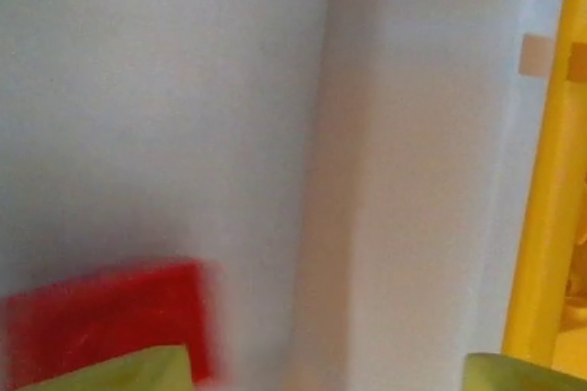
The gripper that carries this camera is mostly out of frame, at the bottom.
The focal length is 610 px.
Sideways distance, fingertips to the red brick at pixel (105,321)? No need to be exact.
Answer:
5 centimeters to the left.
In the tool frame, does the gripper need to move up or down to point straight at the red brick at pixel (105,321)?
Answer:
Down.
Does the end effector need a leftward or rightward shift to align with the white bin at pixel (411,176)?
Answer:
Right.
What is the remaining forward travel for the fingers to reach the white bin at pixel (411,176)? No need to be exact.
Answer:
4 centimeters.
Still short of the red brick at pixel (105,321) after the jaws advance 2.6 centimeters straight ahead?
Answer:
Yep.
